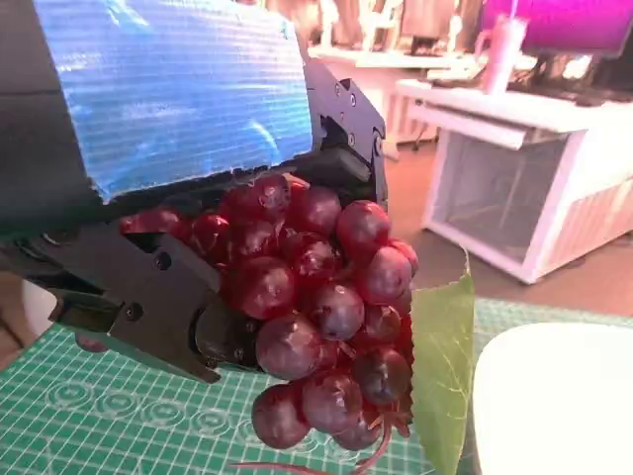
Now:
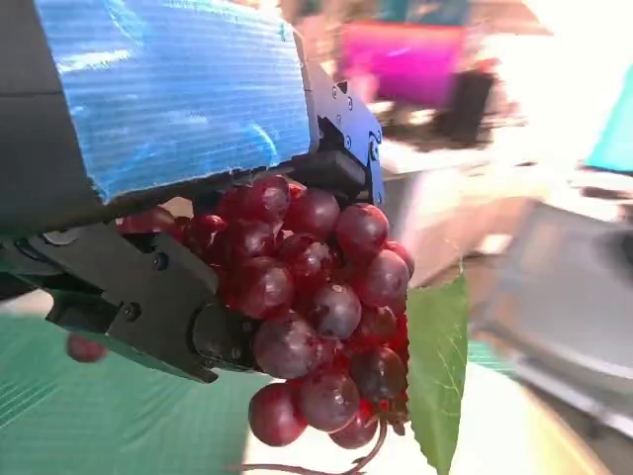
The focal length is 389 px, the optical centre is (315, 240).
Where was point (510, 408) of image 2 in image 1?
out of view
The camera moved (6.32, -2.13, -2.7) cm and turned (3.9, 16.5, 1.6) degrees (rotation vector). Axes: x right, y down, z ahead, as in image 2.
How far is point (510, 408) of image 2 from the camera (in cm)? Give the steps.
Same point in image 1: out of view, so can't triangulate
Depth: about 33.5 cm
